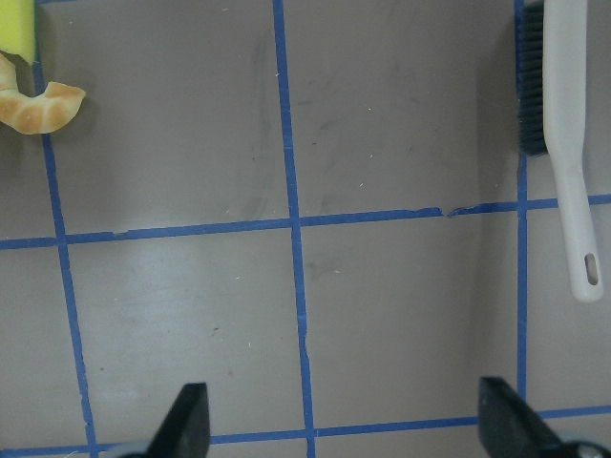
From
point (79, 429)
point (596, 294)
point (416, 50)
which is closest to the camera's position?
point (596, 294)

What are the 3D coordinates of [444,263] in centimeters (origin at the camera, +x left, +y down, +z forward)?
(-14.6, 3.5, 46.9)

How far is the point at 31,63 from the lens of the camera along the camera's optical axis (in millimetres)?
430

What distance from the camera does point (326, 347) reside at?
0.481m

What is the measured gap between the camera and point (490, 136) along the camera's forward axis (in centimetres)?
45.0

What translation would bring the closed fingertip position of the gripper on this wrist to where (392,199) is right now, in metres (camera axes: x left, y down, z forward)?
(-0.077, -0.090, 0.298)

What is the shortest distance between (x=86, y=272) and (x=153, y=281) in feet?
0.231

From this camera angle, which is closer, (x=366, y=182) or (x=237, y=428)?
(x=366, y=182)

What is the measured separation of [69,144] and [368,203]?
310mm

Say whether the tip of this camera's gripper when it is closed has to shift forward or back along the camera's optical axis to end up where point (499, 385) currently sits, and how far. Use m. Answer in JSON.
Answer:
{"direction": "back", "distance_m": 0.025}

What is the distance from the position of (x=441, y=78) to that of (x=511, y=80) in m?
0.070

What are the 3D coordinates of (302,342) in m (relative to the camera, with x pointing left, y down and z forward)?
(0.005, 0.121, 0.480)

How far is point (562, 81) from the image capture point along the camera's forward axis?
39.9 cm

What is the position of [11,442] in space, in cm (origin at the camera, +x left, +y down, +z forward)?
(33.1, 23.8, 49.3)

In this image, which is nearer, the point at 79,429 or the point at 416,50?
the point at 416,50

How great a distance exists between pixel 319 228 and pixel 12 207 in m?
0.317

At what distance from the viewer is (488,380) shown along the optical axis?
139mm

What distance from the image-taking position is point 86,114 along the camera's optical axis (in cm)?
44.4

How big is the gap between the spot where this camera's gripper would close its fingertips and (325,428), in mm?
372

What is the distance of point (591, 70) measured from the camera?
441 mm

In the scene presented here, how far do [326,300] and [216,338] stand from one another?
0.126 metres

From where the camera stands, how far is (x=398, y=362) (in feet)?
1.589

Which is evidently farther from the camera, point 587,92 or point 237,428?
point 237,428

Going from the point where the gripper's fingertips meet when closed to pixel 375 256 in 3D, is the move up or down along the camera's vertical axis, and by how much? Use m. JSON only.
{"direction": "up", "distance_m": 0.031}

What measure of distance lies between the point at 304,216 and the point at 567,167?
249 mm

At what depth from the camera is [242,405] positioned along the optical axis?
1.606 ft

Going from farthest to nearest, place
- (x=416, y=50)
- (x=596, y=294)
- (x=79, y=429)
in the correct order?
(x=79, y=429) > (x=416, y=50) > (x=596, y=294)
